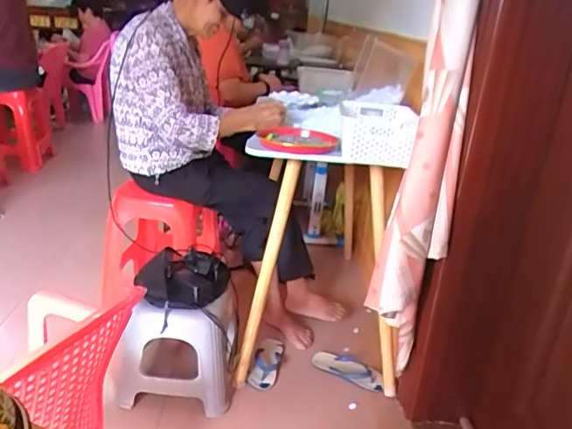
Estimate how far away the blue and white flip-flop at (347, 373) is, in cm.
162.2
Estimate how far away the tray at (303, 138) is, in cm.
137.5
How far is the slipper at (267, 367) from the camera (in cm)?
162.4
